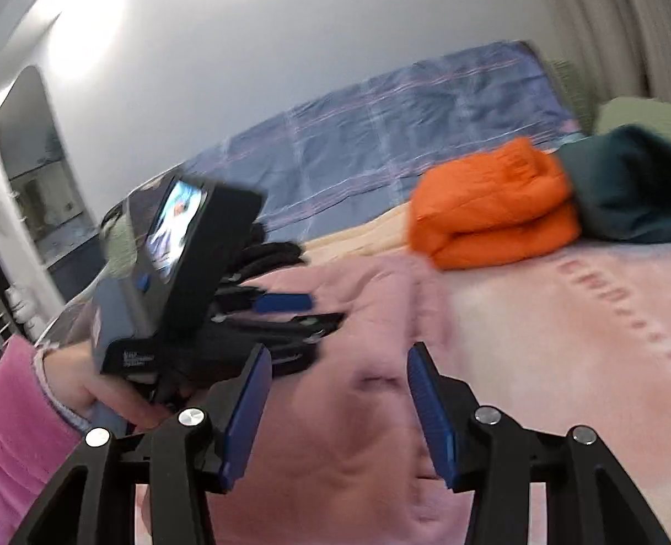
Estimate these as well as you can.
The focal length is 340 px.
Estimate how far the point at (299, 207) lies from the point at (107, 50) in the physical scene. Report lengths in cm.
about 153.5 centimetres
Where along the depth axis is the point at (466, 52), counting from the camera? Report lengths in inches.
about 39.2 inches
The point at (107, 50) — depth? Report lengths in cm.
about 126.3 centimetres
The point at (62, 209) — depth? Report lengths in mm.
about 2963 millimetres
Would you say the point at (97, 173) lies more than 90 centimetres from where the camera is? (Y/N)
Y
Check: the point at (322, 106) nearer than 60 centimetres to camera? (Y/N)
N
